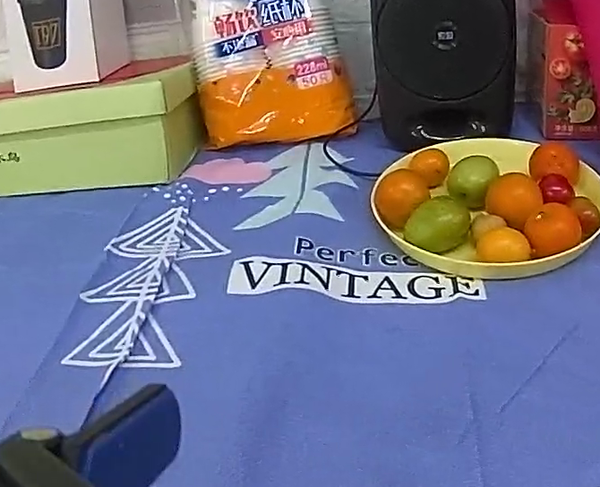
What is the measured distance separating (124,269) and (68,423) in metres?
0.158

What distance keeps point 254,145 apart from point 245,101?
48 millimetres

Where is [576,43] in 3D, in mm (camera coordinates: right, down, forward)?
(245, -181, 545)

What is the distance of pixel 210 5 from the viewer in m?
0.596

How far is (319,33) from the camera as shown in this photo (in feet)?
2.004

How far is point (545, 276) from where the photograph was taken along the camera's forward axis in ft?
1.393

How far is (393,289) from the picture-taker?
0.435 metres

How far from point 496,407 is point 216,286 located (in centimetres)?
20.0

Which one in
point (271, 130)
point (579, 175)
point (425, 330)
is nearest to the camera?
point (425, 330)

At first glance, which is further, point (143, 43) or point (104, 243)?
point (143, 43)

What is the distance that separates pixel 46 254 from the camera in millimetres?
502

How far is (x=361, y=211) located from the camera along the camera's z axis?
515 millimetres

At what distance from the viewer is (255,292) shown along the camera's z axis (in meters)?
0.429

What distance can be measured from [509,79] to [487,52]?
34 millimetres

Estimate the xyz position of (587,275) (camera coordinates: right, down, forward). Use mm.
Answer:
(192, 22, 417)

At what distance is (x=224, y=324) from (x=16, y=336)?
0.144 meters

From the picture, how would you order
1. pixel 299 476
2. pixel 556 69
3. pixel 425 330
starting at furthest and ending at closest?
pixel 556 69 → pixel 425 330 → pixel 299 476

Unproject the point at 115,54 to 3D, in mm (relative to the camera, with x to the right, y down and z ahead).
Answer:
(-190, -189, 642)

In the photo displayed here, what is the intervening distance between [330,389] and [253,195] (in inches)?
9.71

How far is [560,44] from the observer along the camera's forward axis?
0.550 m

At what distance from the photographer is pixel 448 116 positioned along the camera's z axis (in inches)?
23.03

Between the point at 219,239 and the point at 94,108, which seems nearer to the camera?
the point at 219,239
